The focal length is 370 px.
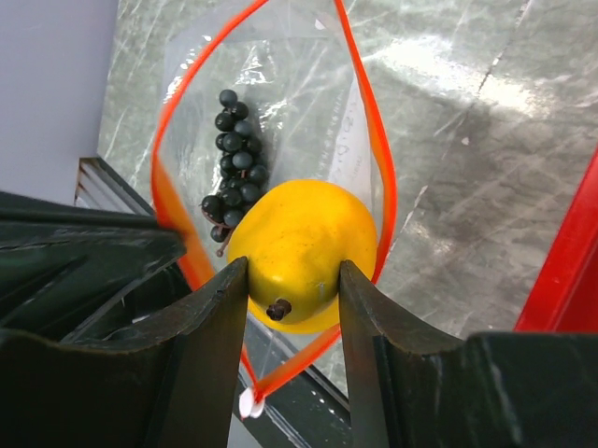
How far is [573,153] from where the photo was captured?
0.740ft

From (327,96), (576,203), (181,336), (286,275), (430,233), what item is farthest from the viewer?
(327,96)

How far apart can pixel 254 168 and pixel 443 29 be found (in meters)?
0.196

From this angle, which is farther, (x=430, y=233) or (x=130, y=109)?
(x=130, y=109)

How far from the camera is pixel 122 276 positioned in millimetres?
148

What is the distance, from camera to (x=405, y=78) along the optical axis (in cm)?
28.2

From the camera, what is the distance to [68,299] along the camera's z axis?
5.58 inches

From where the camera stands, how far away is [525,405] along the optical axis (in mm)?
30

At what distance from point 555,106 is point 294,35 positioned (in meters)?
0.224

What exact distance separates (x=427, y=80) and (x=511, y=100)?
2.39 inches

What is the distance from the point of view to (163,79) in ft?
1.527

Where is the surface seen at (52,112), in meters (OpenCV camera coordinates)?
(-0.384, -0.166, 0.549)

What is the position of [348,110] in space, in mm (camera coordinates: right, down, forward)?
(37, -96, 314)

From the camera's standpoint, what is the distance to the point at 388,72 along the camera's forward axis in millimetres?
290

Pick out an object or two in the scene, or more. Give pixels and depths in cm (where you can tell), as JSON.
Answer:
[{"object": "white slider", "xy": [249, 403]}, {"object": "yellow fruit", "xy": [304, 243], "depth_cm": 14.0}, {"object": "zipper", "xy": [378, 159]}, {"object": "clear zip-top bag", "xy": [299, 93]}]

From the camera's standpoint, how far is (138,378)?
0.171 ft

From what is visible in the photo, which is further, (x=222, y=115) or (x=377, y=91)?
(x=222, y=115)

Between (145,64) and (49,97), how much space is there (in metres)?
0.172
